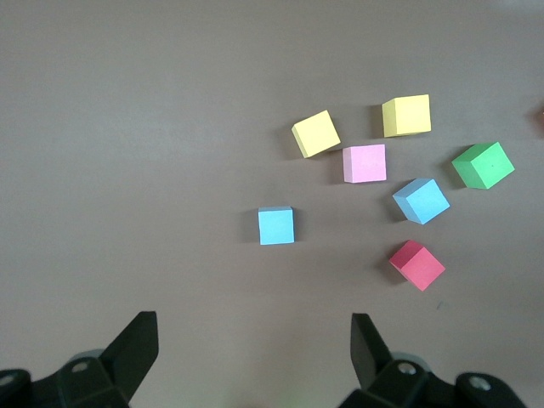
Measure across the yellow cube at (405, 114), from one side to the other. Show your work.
Real size ≈ 6.4 cm
Edges: (404, 97), (408, 134)
Size in pixels = √((408 - 404)² + (134 - 97)²) = 37 px
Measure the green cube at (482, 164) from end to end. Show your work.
Real size ≈ 8.0 cm
Edges: (471, 147), (495, 183)
Size in pixels = √((495 - 471)² + (183 - 147)²) = 43 px
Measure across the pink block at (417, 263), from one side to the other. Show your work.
Real size ≈ 6.3 cm
Edges: (405, 276), (429, 252)
Size in pixels = √((429 - 405)² + (276 - 252)²) = 34 px
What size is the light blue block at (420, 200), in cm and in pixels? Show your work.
Real size ≈ 7.4 cm
Edges: (403, 212), (439, 189)
Size in pixels = √((439 - 403)² + (212 - 189)²) = 43 px
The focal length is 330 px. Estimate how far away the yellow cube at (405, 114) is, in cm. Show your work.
Depth = focal length · real size / size in pixels = 330 · 6.4 / 37 = 57.1 cm
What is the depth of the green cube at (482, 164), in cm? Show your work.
Depth = focal length · real size / size in pixels = 330 · 8.0 / 43 = 61.4 cm
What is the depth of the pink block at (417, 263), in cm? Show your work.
Depth = focal length · real size / size in pixels = 330 · 6.3 / 34 = 61.1 cm
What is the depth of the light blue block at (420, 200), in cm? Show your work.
Depth = focal length · real size / size in pixels = 330 · 7.4 / 43 = 56.8 cm
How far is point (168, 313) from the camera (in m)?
0.654
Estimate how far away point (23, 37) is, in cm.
58.7
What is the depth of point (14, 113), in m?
0.600
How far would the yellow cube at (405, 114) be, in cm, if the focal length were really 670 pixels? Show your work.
Depth = focal length · real size / size in pixels = 670 · 6.4 / 37 = 115.9 cm
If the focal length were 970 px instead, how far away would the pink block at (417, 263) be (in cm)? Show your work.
Depth = focal length · real size / size in pixels = 970 · 6.3 / 34 = 179.7 cm
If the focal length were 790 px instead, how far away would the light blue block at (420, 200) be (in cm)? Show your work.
Depth = focal length · real size / size in pixels = 790 · 7.4 / 43 = 136.0 cm
